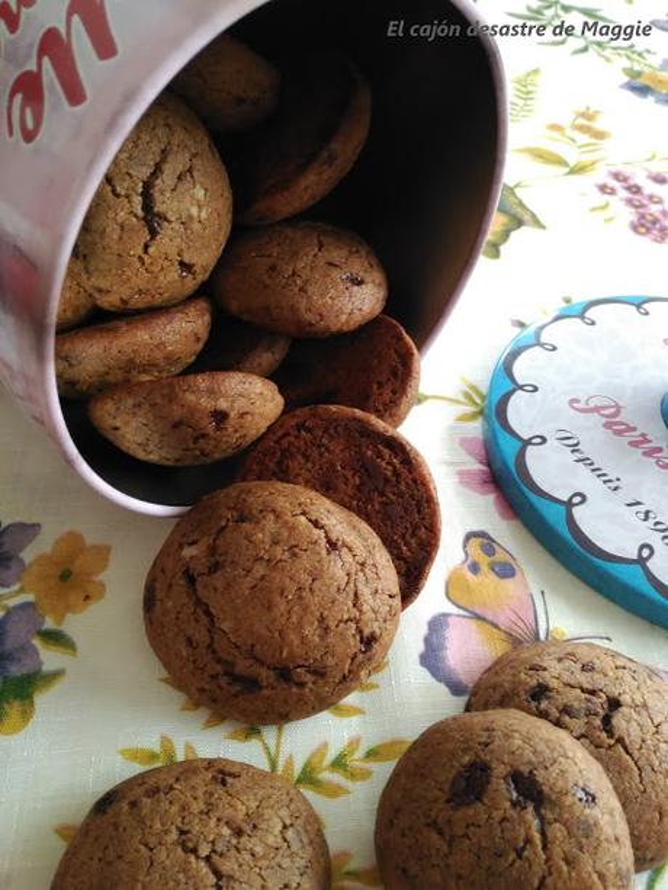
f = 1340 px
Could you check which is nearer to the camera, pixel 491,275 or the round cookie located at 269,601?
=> round cookie located at 269,601
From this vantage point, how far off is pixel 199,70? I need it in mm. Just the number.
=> 309
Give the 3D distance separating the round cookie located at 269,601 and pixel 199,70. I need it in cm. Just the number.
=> 12.4
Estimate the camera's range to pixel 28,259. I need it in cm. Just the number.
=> 25.7
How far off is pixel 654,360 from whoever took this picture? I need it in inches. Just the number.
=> 14.7
